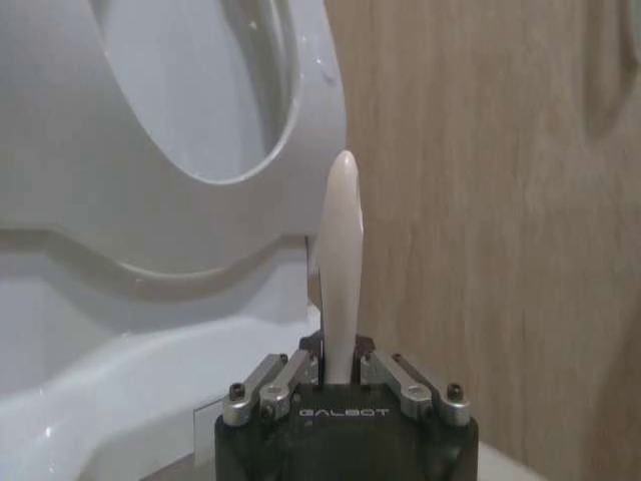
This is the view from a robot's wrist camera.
Q: What distance is the spot at column 113, row 435 from the camera at? [millimetres] Just the number.
A: 231
Q: Work out how far the spot at column 538, row 59 is from the camera's viewpoint. [millimetres] Just the number.
A: 535
Q: How much distance separates the camera from the spot at column 413, row 111? [millimetres] Just the number.
A: 684
Q: Need the closer of the spot at column 428, row 129 and the spot at column 185, row 183 to the camera.
A: spot at column 185, row 183
Q: Along the viewing direction, how far away is the spot at column 97, row 82? [millimetres] Just the number.
A: 212
Q: Less than 200 mm between the lens and the spot at column 240, row 111?
A: No
